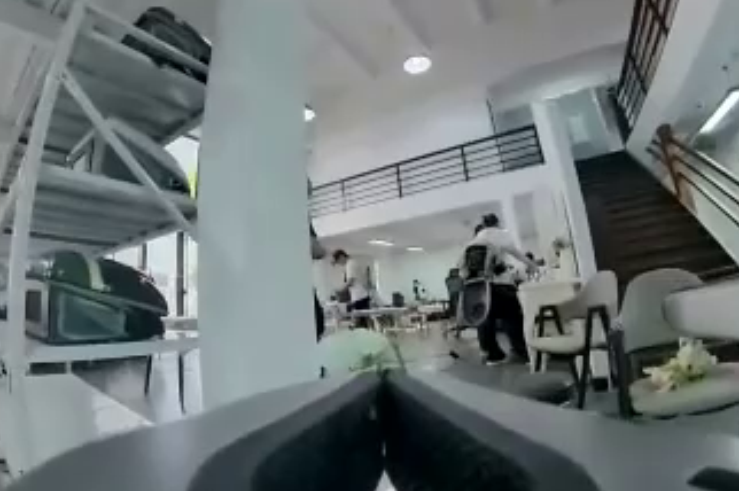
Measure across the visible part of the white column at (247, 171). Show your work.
Actual span ~ 29.8 cm
Opposite edges: (200, 173), (303, 169)
Span in the image = sqrt((303 - 200)**2 + (173 - 169)**2) = 103 px
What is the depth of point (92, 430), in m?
0.982
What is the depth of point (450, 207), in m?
6.734
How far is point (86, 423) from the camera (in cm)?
103.3
